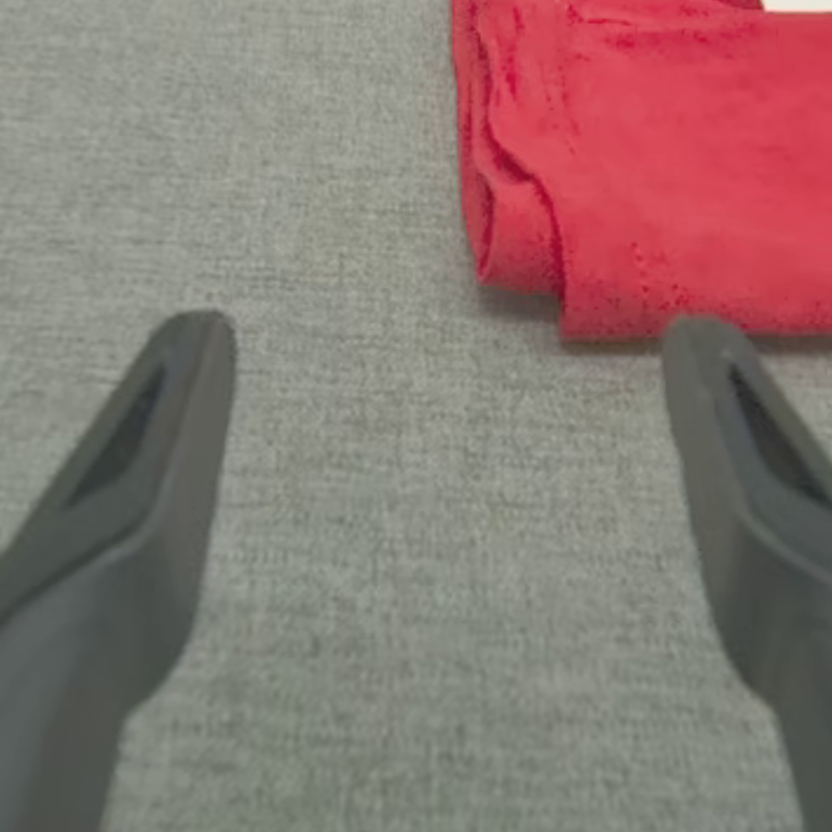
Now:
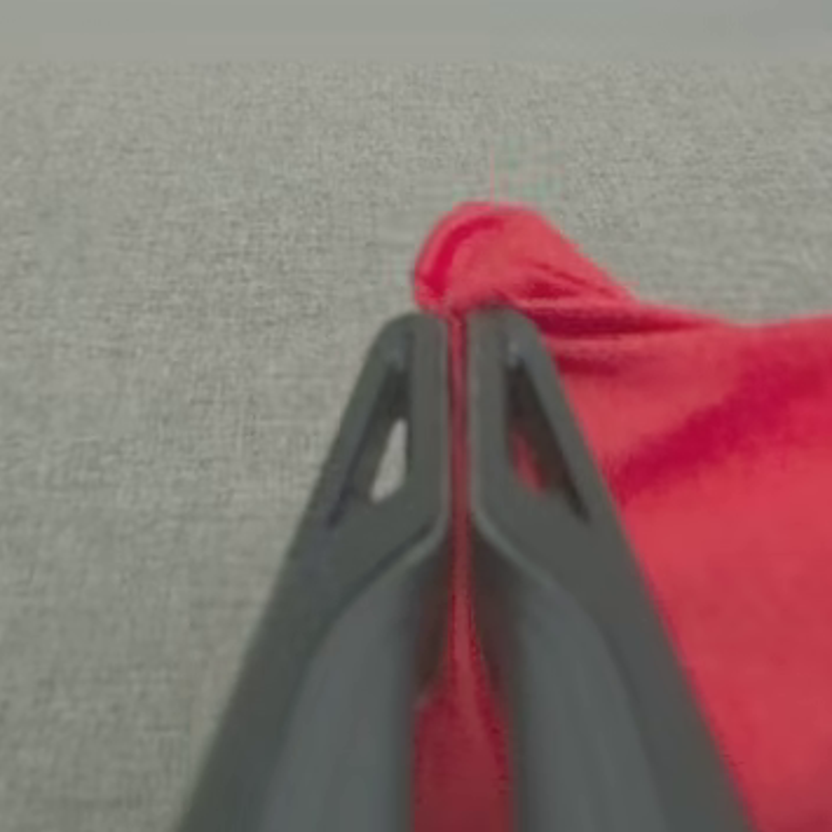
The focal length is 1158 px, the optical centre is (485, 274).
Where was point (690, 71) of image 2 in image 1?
out of view
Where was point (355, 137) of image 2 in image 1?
out of view
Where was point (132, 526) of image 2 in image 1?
out of view
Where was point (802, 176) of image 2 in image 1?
out of view
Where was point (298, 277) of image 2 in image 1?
out of view
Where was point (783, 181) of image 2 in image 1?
out of view
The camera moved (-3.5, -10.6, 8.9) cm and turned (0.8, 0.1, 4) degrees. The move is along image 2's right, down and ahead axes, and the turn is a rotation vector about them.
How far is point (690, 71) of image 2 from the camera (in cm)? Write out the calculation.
In image 1: out of view, so can't triangulate
Depth ≈ 30.0 cm
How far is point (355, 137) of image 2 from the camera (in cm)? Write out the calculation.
In image 1: out of view, so can't triangulate
Depth ≈ 26.4 cm
